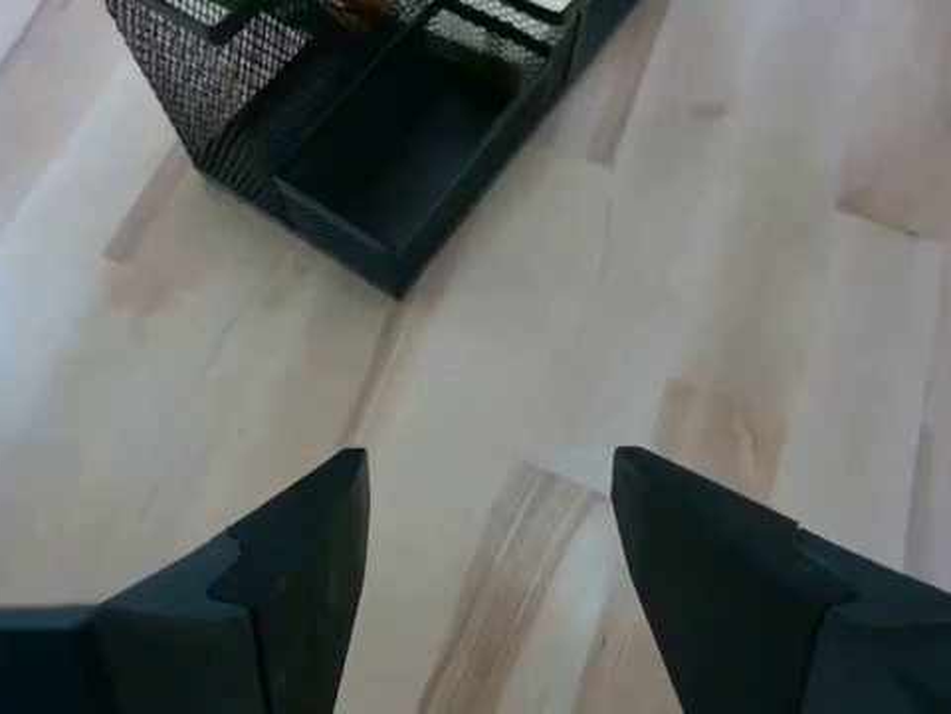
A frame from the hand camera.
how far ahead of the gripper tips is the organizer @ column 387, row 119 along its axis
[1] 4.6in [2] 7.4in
2
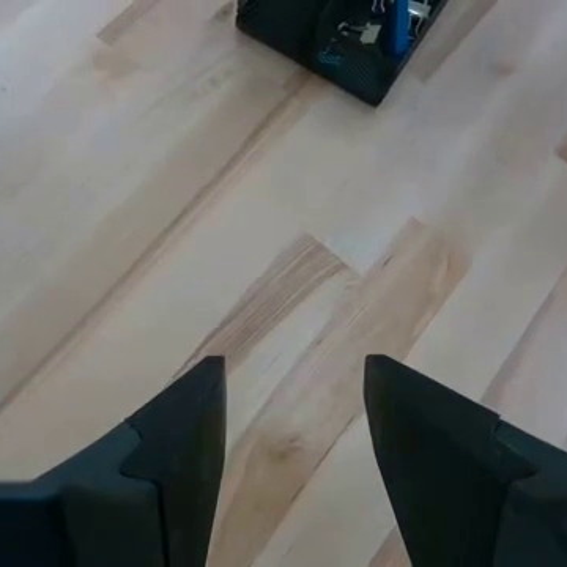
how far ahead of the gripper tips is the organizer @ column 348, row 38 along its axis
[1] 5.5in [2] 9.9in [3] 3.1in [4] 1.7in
2
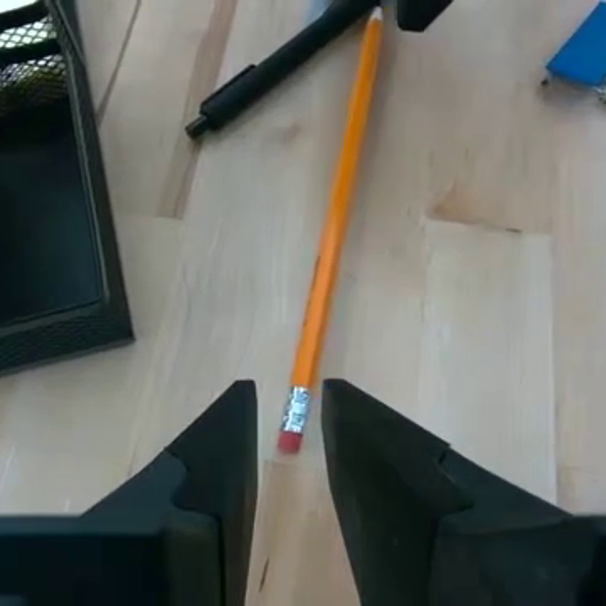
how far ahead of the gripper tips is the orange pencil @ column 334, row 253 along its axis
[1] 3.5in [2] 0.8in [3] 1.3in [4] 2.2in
1
